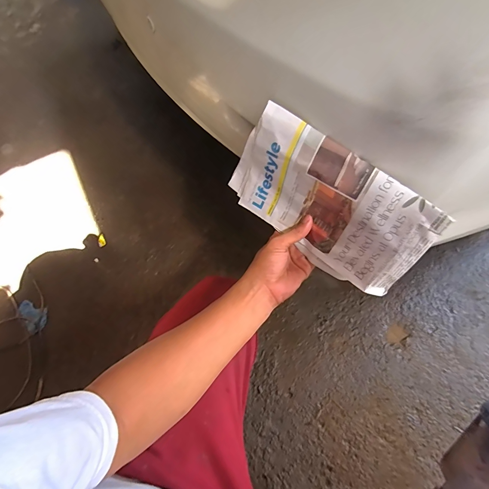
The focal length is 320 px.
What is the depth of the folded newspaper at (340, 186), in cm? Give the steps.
Endpoints: (243, 149), (417, 260)
Real span ≈ 28.8 cm
Apparent span = √((417 − 243)² + (260 − 149)²) = 206 px
Depth = focal length × real span / apparent span = 320 × 28.8 / 206 = 44.7 cm
